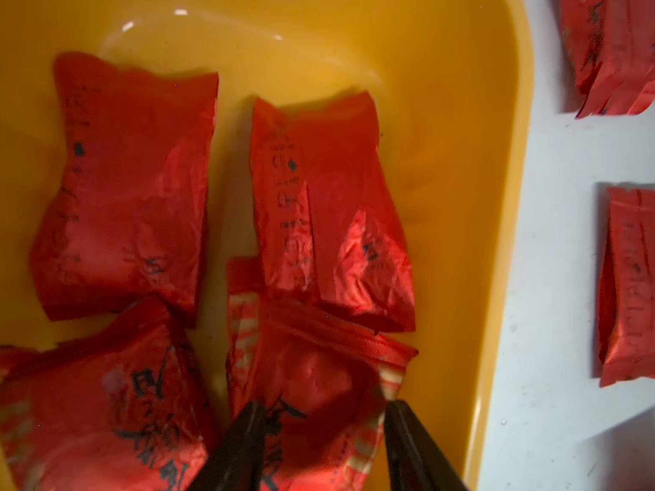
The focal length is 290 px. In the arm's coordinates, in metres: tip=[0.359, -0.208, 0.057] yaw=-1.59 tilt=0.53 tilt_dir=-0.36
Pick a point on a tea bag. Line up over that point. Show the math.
Tea bag: pixel (313, 376)
Where the gripper would land: (327, 411)
Error right in the picture ≈ -0.005 m
Error up in the picture ≈ 0.012 m
Picture right, in the arm's axes = (cos(yaw), sin(yaw)) = (cos(-1.59), sin(-1.59)) = (-0.019, -1.000)
Picture up, in the arm's axes = (-sin(yaw), cos(yaw)) = (1.000, -0.019)
Move = error right × picture right + error up × picture up = -0.005 × (-0.019, -1.000) + 0.012 × (1.000, -0.019) = (0.012, 0.005) m
Target = tip + move = (0.359, -0.208) + (0.012, 0.005) = (0.371, -0.203) m
Length of the move = √(0.012² + 0.005²) = 0.013 m
Lined up to begin with (within 0.02 m)? 0.013 < 0.02, so yes
